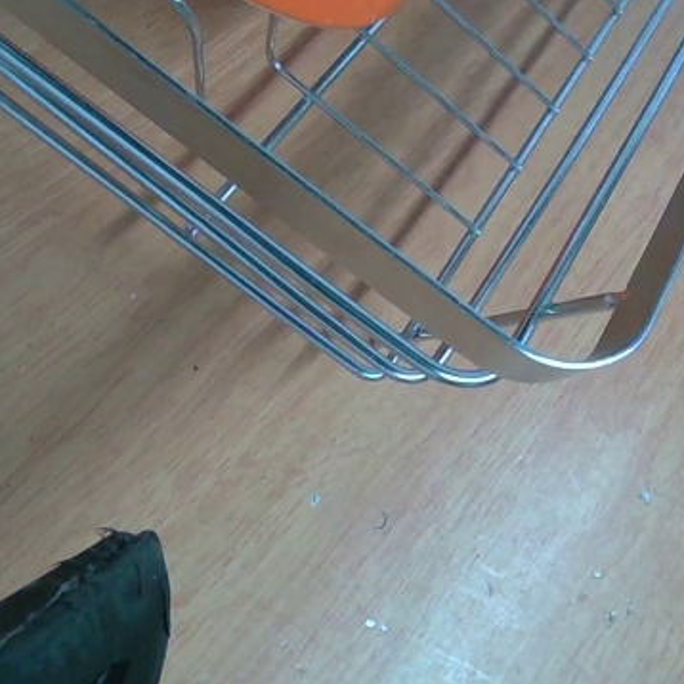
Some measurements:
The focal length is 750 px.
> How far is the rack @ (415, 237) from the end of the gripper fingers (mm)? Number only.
165
